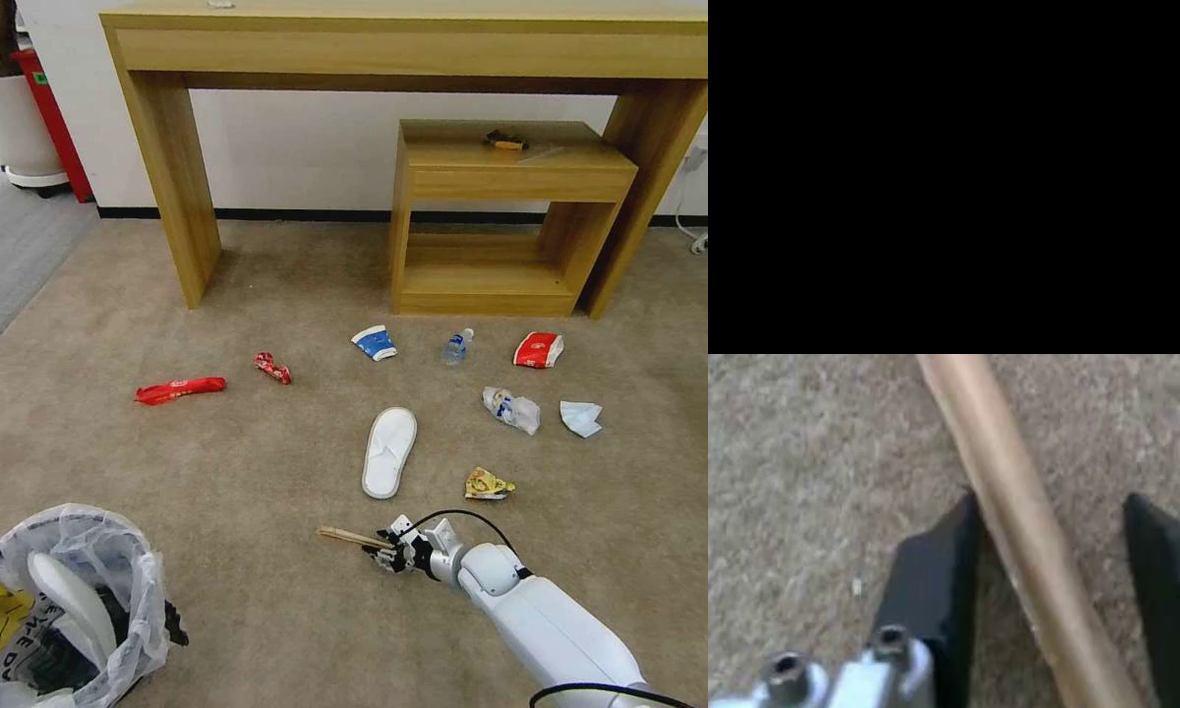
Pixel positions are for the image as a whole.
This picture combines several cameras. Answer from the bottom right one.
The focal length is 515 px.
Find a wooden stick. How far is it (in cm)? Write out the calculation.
Pixel: (998, 476)
Edges: (989, 529), (1050, 501)
Apparent size = sqrt((1050 - 989)^2 + (529 - 501)^2) = 67 px
Physical size ≈ 1.6 cm
Distance = focal length * physical size / apparent size = 515 * 1.6 / 67 = 12.3 cm
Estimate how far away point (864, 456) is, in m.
0.140
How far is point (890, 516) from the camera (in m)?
0.135
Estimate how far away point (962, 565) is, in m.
0.099
